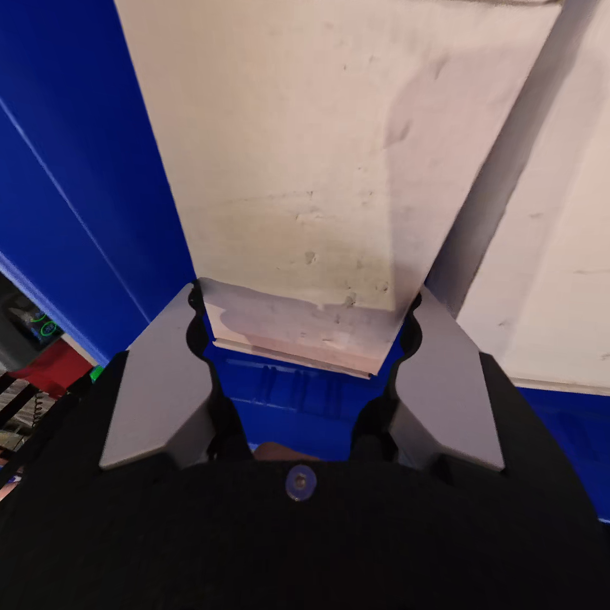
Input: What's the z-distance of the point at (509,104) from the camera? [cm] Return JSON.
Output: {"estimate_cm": 6.2}
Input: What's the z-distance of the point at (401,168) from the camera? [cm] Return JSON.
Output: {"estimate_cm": 7.6}
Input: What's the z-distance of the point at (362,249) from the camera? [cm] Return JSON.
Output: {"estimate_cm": 9.7}
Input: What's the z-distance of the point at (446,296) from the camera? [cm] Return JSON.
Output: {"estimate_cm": 12.1}
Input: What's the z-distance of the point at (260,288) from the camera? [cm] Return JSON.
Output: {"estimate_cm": 12.2}
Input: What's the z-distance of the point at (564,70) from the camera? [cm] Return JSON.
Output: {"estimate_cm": 6.0}
